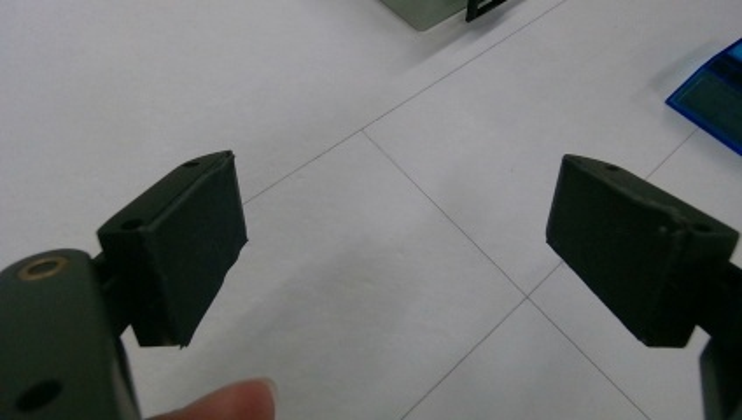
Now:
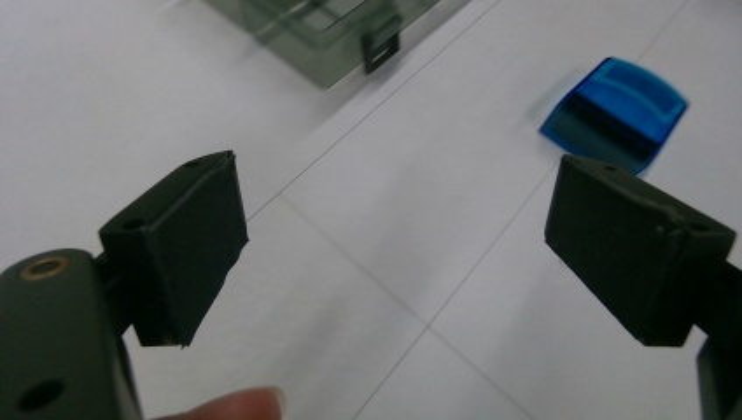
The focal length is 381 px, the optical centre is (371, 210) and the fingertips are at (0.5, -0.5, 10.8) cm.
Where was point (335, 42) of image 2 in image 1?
out of view
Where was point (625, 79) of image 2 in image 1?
out of view
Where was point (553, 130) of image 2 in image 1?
[684, 102]
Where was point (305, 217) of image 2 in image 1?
[388, 159]
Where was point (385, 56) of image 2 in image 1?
[491, 5]
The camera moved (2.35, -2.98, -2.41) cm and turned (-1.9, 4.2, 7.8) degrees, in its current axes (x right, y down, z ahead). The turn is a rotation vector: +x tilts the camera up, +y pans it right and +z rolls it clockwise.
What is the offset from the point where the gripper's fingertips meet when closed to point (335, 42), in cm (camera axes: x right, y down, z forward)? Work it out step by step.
Match in image 1: out of view, so can't triangulate
Depth ≈ 18.8 cm
Right of the camera = (x − centre x) × depth / focal length = (335 − 371) × 18.8 / 381 = -1.8 cm
Down from the camera = (y − centre y) × depth / focal length = (42 − 210) × 18.8 / 381 = -8.3 cm
From the fingertips = (right, down, depth) − fingertips = (-1.8, -8.3, 18.8) − (0.5, -0.5, 10.8) = (-2.3, -7.8, 8.0) cm
Between the fingers? no
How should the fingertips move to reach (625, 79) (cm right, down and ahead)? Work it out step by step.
Match in image 1: out of view, so can't triangulate
Depth ≈ 20.0 cm
Right of the camera ≈ 13.5 cm
Down from the camera ≈ -6.9 cm
From the fingertips = (right, down, depth) − fingertips = (13.5, -6.9, 20.0) − (0.5, -0.5, 10.8) = (13.0, -6.4, 9.2) cm
Between the fingers? no
